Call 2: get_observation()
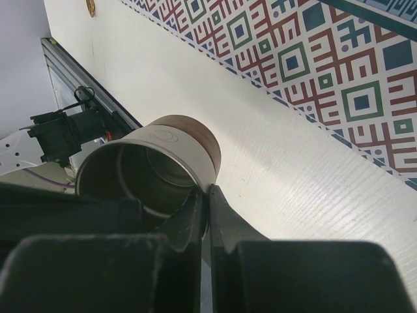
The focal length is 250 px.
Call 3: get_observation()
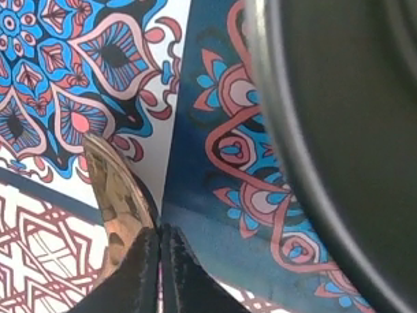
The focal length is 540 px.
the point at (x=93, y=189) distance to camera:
15.7 centimetres.
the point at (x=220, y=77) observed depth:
13.5 centimetres.
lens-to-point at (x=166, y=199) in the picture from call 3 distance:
16.1 centimetres.
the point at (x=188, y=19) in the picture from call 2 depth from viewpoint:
27.0 centimetres.
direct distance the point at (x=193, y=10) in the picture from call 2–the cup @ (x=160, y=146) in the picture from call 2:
19.8 centimetres.
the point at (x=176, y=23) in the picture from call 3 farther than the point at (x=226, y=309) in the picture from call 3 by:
4.5 centimetres.
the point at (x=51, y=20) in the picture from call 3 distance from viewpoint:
14.7 centimetres.
